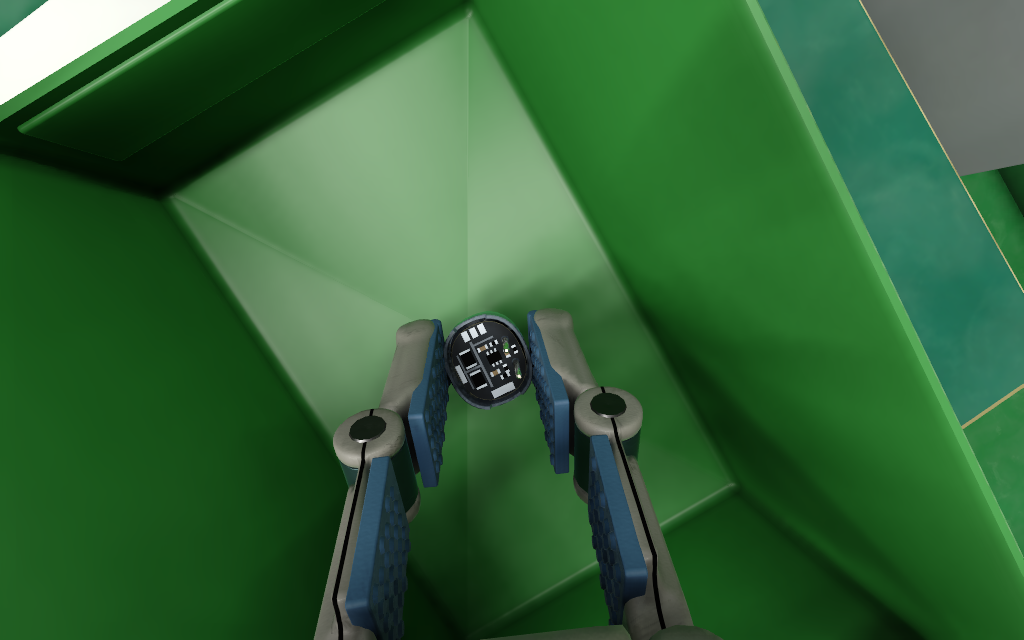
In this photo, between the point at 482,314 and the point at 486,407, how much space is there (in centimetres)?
2.9

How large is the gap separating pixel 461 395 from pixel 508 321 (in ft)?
0.09

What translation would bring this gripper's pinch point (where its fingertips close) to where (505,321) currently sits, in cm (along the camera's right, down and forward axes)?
(0.5, -1.6, 0.5)

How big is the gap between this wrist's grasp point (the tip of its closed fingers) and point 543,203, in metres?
0.08

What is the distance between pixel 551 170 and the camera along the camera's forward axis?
182 millimetres

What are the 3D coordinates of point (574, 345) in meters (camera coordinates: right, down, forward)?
(0.017, 0.007, 0.125)

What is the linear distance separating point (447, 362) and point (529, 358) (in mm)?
25

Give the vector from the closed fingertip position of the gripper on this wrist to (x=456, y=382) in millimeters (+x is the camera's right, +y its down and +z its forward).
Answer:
(-11, 3, 8)

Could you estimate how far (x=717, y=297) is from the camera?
118mm

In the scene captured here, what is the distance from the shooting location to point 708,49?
0.07m

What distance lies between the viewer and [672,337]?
0.563ft

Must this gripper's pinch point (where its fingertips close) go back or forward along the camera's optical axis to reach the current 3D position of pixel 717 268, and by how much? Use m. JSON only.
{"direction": "back", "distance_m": 0.025}

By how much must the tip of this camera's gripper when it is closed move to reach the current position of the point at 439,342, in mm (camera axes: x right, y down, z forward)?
(-15, -9, 1)

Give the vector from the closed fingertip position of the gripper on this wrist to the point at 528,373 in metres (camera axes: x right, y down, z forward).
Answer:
(0.012, 0.001, 0.008)

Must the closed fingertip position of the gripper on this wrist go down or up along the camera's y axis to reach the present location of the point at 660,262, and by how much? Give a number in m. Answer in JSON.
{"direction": "up", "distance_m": 0.034}

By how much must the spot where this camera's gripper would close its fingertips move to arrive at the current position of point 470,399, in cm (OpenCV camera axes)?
(-0.6, 0.9, 0.8)

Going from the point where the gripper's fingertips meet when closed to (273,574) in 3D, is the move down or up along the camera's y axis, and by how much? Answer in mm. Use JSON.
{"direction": "down", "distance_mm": 55}

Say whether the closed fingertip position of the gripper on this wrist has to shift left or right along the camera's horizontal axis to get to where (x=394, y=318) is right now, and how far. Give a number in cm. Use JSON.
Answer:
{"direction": "left", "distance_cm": 4.0}

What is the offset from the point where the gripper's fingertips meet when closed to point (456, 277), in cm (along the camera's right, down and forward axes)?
(-1.5, -3.3, 5.0)

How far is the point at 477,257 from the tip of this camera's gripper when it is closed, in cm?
6.4
